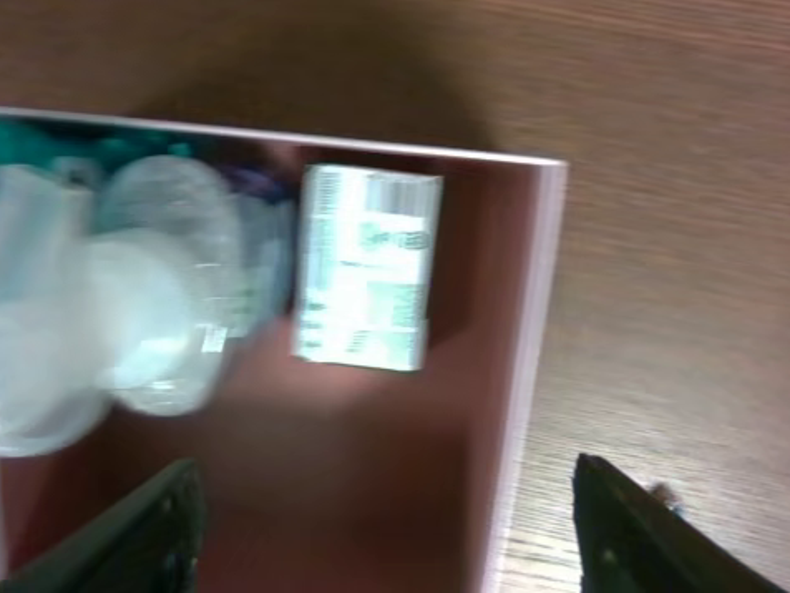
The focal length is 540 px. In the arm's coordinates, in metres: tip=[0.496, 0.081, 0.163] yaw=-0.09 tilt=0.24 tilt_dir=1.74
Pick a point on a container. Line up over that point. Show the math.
Container: at (359, 459)
Where the gripper would land: (396, 309)
Offset right in the picture: about -0.019 m
Offset up in the picture: about -0.087 m
Picture right, in the arm's axes = (cos(yaw), sin(yaw)) = (cos(-0.09), sin(-0.09)) = (0.996, -0.090)
Picture up, in the arm's axes = (-sin(yaw), cos(yaw)) = (0.090, 0.996)
Move = offset right * picture right + offset up * picture up = -0.019 * (0.996, -0.090) + (-0.087) * (0.090, 0.996) = (-0.027, -0.085) m
Target = tip + move = (0.496, 0.081) + (-0.027, -0.085) = (0.469, -0.004) m
Length of the move = sqrt((-0.027)^2 + (-0.085)^2) = 0.089 m
Lined up before the move (within 0.02 m)? 0.089 >= 0.02, so no
